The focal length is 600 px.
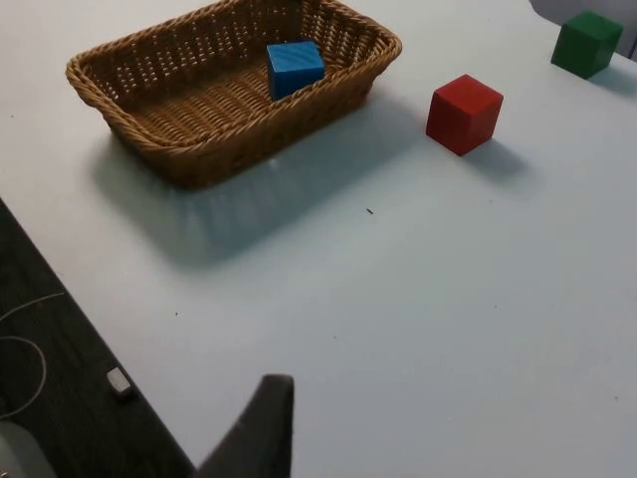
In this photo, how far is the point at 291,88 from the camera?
23.41 inches

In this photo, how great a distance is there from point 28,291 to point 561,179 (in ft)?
4.028

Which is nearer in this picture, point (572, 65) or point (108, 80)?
point (108, 80)

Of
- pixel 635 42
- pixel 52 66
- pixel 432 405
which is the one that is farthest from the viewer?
pixel 635 42

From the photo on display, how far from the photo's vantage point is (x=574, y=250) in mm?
519

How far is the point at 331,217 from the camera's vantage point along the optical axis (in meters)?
0.539

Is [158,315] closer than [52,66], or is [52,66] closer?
[158,315]

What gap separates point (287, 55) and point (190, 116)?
0.378ft

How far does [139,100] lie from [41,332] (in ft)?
2.876

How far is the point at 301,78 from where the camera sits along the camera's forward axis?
59.0 cm

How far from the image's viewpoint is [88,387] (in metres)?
1.241

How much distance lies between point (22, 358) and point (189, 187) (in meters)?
0.926

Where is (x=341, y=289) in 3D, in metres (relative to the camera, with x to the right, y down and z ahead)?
(0.019, 0.026, 0.484)

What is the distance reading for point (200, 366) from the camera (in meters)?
0.434

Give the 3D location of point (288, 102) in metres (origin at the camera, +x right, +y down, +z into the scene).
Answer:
(-0.026, -0.138, 0.544)

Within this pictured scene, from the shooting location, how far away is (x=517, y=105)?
66.3cm

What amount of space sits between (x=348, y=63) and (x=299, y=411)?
1.369ft

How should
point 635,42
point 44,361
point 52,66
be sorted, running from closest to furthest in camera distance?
point 52,66
point 635,42
point 44,361

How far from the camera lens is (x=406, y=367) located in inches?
17.21

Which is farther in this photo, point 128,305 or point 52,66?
point 52,66

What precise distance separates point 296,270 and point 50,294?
1.083 m

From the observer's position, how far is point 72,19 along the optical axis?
758 mm

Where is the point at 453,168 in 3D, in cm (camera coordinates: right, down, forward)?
(13.1, -8.5, 58.9)
